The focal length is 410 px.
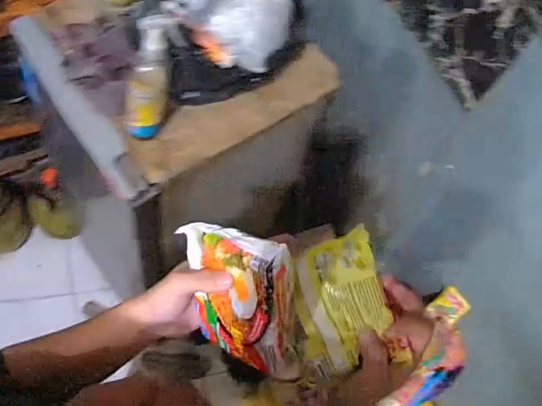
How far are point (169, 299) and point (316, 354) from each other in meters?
0.132

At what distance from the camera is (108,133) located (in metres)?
0.540

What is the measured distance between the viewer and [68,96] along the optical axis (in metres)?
0.558

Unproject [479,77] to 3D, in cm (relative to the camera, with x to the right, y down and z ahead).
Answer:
(42.3, -23.4, 71.1)

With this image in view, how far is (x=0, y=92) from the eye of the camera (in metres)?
1.135

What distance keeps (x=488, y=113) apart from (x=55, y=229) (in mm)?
1479

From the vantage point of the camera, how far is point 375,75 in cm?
101.1

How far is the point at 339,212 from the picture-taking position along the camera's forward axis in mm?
1337

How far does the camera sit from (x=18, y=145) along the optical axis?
122.4 cm

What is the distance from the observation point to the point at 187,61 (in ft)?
1.644

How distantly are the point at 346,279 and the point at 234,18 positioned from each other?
386 millimetres

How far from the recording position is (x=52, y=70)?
0.565 meters

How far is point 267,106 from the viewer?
2.030 ft

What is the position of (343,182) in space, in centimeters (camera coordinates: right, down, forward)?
(22.9, -6.1, 127.3)

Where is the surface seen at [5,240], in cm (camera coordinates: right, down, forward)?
(-102.3, 18.2, 134.4)

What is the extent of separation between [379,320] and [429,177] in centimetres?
65.7
